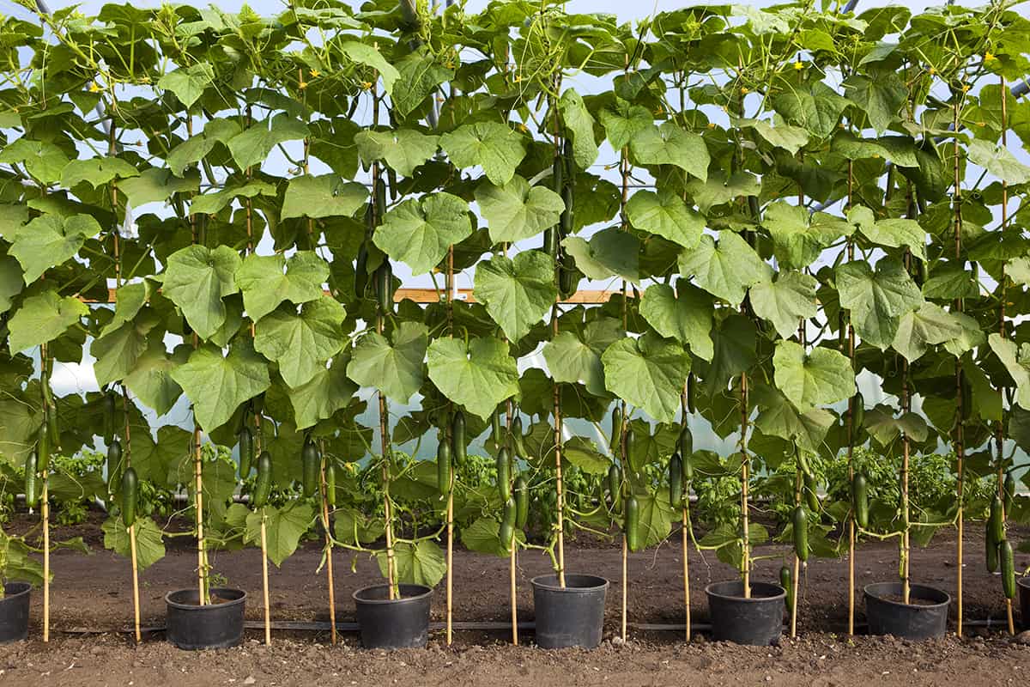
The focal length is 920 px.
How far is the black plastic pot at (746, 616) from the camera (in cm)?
331.1
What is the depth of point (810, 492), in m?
3.230
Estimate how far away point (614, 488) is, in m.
3.148
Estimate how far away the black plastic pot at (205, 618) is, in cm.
325.6
